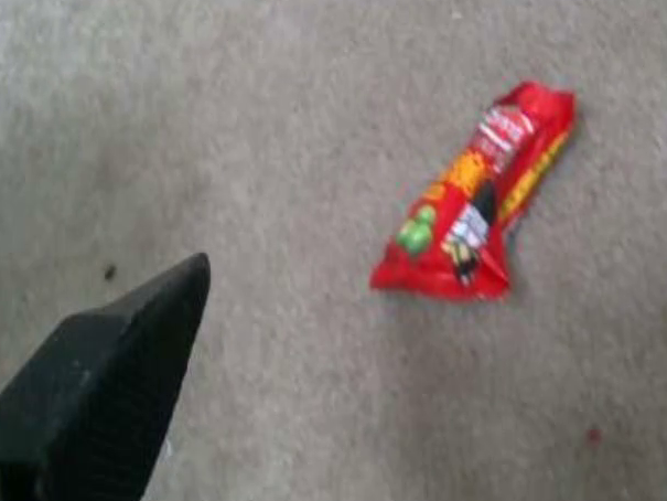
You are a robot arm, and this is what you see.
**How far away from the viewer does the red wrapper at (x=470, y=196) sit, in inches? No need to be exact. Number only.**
7

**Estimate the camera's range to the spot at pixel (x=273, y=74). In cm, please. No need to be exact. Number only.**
24

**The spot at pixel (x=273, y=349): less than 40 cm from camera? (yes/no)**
Yes

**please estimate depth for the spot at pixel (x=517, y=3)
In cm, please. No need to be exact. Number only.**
20

